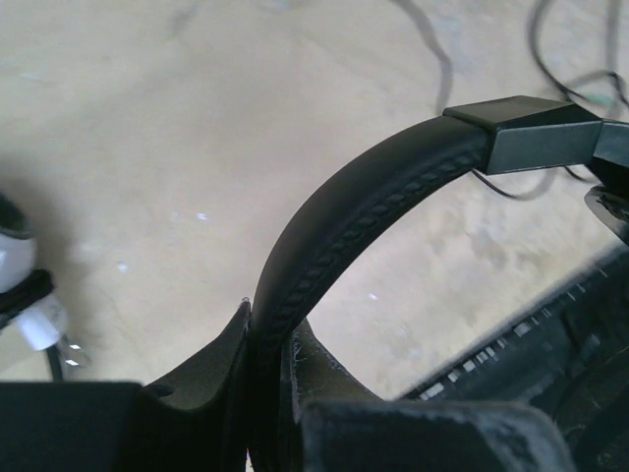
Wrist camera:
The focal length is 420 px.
<question>Quick one: depth of the spot at pixel [570, 32]? Answer in inches.</question>
<answer>17.1 in</answer>
<question>Quick one: depth of the spot at pixel [221, 74]? Answer in inches.</question>
<answer>13.1 in</answer>
<question>Quick one: depth of the spot at pixel [105, 85]? Answer in inches.</question>
<answer>12.1 in</answer>
<question>Quick one: depth of the spot at pixel [183, 88]? Answer in inches.</question>
<answer>12.8 in</answer>
<question>Quick one: depth of the spot at pixel [258, 249]? Answer in inches.</question>
<answer>13.7 in</answer>
<question>Quick one: depth of the spot at pixel [21, 294]? Answer in inches.</question>
<answer>9.5 in</answer>
<question>the depth at the spot at pixel [374, 370]? Answer in inches.</question>
<answer>15.2 in</answer>
<question>Not the pixel distance, the real one: how far is the spot at pixel [105, 85] from the spot at pixel [374, 370]? Answer in inches.</question>
<answer>12.8 in</answer>
